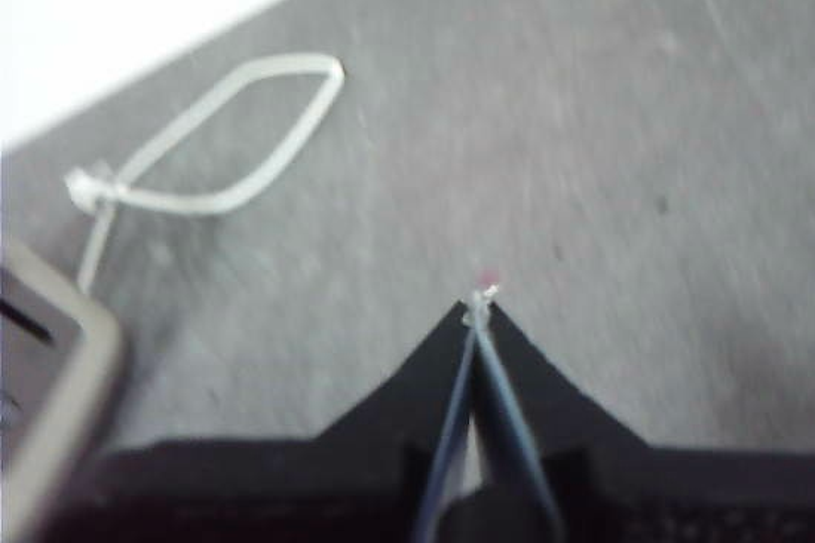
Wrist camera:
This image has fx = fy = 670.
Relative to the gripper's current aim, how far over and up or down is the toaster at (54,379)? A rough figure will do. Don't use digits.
Left: two hundred sixteen millimetres, down: one hundred thirty-nine millimetres
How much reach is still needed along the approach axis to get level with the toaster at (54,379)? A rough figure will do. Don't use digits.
One hundred sixty-three millimetres
